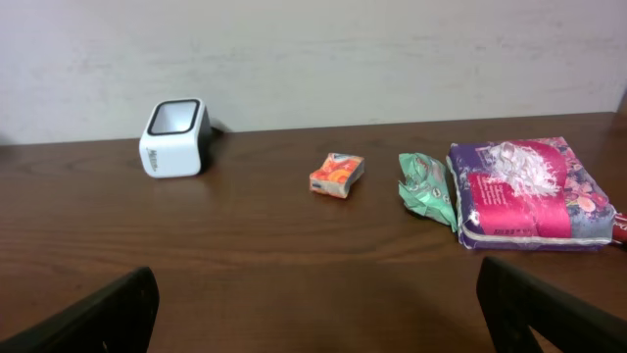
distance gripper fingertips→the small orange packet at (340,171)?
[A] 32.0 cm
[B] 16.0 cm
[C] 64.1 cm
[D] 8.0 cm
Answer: [A] 32.0 cm
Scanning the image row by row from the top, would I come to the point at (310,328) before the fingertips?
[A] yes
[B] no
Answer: [B] no
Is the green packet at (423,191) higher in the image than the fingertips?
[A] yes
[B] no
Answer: [A] yes
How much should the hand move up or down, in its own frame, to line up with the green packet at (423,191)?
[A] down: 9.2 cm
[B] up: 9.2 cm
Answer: [A] down: 9.2 cm
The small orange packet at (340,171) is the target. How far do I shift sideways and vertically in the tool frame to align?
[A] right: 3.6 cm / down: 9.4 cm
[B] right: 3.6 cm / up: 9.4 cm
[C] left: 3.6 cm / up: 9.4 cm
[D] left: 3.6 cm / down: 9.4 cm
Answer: [A] right: 3.6 cm / down: 9.4 cm
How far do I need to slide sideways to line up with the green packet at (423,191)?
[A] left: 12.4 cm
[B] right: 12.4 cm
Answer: [B] right: 12.4 cm
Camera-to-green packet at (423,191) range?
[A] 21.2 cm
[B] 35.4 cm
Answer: [B] 35.4 cm
